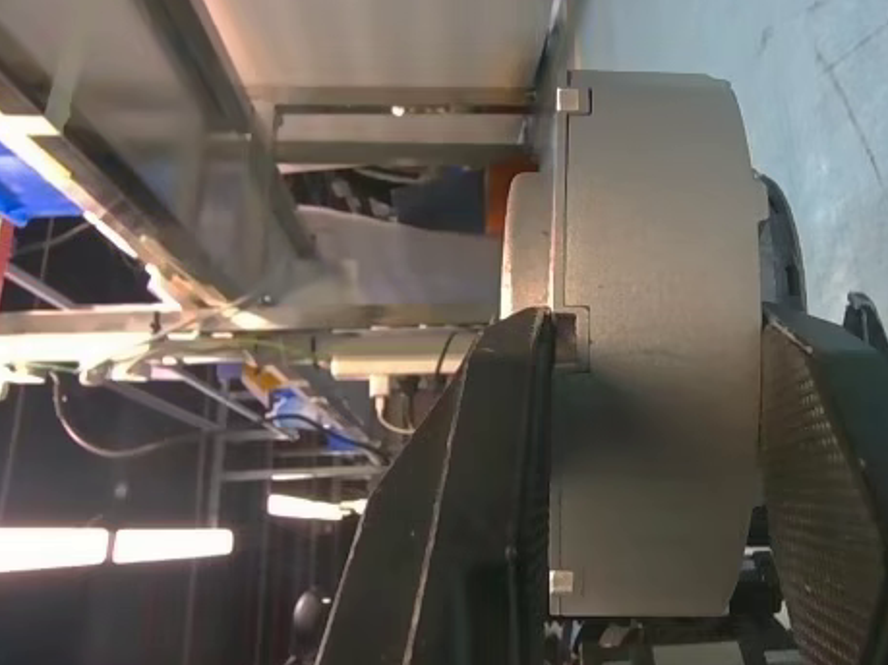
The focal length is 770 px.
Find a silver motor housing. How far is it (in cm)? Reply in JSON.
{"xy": [654, 339], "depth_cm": 9.0}
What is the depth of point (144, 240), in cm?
72.2
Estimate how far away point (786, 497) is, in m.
0.08
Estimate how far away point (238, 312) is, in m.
0.95
